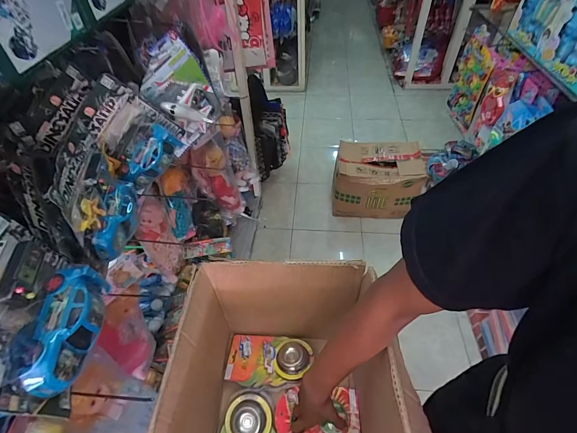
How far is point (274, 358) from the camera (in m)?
0.650
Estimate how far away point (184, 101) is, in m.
0.729
